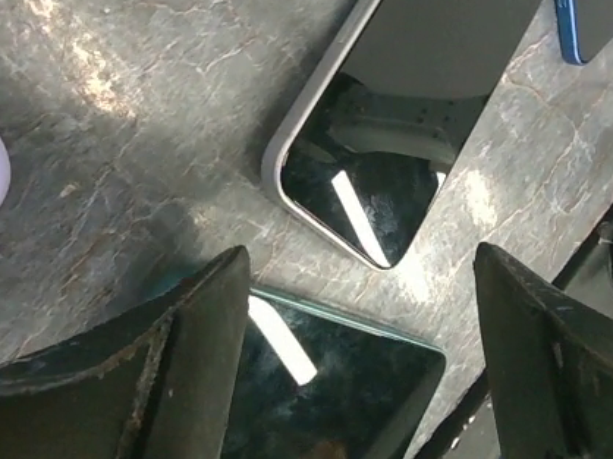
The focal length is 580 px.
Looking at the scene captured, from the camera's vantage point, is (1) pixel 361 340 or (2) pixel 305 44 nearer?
(2) pixel 305 44

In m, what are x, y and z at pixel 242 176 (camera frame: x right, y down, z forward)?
(-0.017, -0.015, 0.162)

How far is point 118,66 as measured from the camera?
0.132 metres

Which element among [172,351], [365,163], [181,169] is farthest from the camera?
[365,163]

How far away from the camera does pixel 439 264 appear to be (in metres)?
0.234

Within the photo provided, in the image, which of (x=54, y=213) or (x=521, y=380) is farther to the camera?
(x=54, y=213)

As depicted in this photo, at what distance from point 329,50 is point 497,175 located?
113 mm

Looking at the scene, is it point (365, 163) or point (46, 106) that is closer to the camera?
point (46, 106)

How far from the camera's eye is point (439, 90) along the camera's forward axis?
192 millimetres

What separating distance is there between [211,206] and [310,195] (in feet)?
0.093

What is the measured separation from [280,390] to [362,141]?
8.3 centimetres

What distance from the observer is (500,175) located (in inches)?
9.60

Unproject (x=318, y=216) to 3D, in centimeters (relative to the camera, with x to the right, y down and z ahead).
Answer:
(0.4, -0.4, 17.4)

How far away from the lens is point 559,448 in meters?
0.084

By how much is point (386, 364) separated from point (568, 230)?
0.495ft

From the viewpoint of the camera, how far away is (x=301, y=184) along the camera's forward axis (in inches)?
6.48

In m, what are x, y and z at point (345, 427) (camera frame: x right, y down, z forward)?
(0.015, 0.071, 0.213)

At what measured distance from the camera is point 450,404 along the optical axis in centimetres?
27.5

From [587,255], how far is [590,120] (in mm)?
86

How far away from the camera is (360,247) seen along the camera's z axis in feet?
0.628

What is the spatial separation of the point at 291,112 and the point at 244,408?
0.292ft

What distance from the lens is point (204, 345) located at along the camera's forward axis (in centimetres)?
11.4

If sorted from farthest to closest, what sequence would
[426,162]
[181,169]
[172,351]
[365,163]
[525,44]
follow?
[525,44], [426,162], [365,163], [181,169], [172,351]
